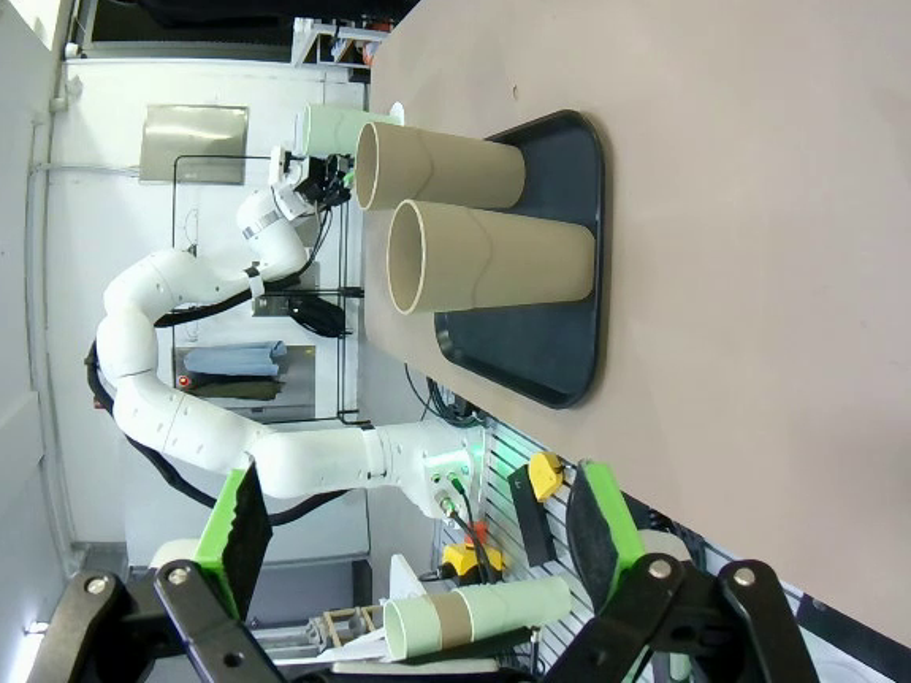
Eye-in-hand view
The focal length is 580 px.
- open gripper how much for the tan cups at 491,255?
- Roughly 7.3 centimeters.
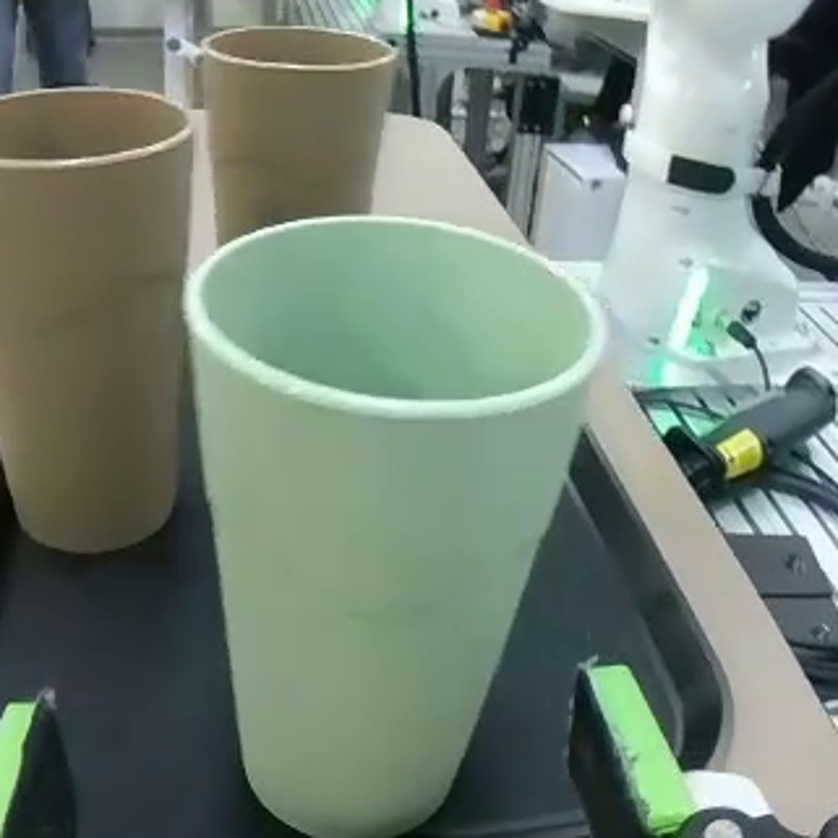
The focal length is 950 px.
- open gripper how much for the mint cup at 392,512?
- Roughly 7.4 centimeters.
